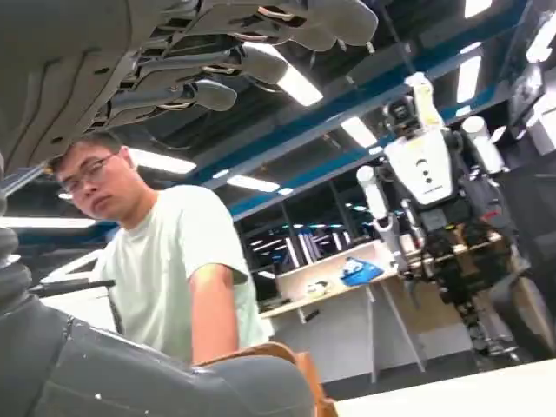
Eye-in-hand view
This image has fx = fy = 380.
Query: Estimate depth: the surface at (414, 114).
a: 1.961 m b: 1.230 m
Result: a
Query: Estimate depth: the surface at (529, 229).
a: 3.838 m b: 0.648 m c: 2.121 m d: 1.172 m
Result: d
Query: Estimate depth: the surface at (74, 179).
a: 1.295 m b: 0.835 m c: 3.115 m d: 2.008 m
Result: b
